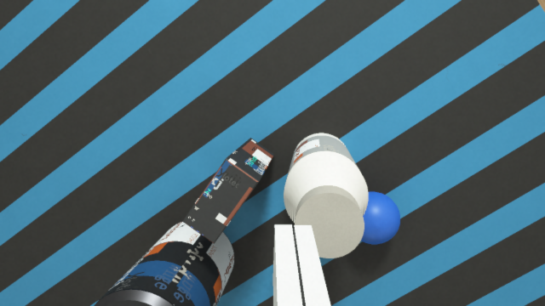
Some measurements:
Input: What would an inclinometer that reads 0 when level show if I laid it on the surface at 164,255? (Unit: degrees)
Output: 90°
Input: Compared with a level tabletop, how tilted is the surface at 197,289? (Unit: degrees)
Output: 90°
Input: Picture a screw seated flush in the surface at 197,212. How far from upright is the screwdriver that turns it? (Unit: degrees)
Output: 0°
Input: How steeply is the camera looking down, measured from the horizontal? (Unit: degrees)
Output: 79°
